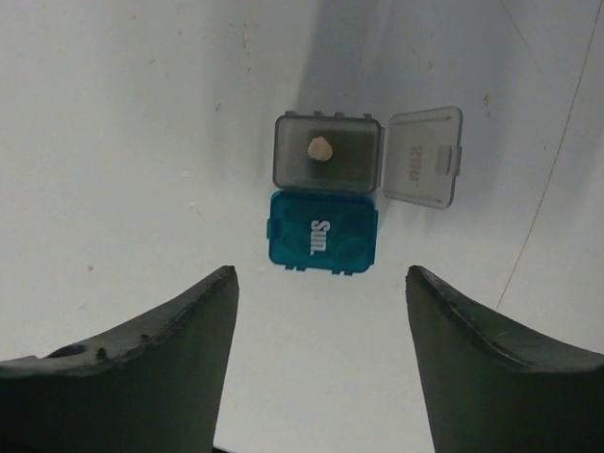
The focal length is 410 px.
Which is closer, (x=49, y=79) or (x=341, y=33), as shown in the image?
(x=341, y=33)

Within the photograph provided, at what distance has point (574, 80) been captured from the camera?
14.5 cm

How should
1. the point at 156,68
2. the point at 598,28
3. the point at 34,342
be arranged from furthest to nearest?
1. the point at 34,342
2. the point at 156,68
3. the point at 598,28

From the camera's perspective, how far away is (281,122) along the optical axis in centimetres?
16.8

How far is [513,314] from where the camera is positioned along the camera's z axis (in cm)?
16.2

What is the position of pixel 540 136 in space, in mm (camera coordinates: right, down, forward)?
(90, -34, 150)

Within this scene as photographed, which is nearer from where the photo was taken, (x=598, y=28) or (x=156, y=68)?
(x=598, y=28)

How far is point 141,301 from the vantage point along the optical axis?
0.199m

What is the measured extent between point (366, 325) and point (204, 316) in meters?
0.087

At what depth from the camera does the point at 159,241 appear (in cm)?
19.3

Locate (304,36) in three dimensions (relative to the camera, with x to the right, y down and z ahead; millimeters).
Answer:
(1, -76, 165)

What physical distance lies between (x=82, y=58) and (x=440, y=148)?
0.536 ft

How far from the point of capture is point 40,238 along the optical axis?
0.677ft

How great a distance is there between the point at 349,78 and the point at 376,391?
13.3cm

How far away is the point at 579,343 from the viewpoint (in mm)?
158

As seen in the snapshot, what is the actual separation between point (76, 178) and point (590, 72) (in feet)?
0.717

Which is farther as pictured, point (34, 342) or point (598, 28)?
point (34, 342)

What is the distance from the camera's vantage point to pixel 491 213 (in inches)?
6.24

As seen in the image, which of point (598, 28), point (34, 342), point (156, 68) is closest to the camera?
point (598, 28)

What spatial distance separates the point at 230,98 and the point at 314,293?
90 millimetres

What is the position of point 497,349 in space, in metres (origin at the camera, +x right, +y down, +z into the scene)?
(0.037, 0.023, 0.075)

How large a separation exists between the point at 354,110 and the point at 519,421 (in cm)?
12.8

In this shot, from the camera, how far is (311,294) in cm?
18.0
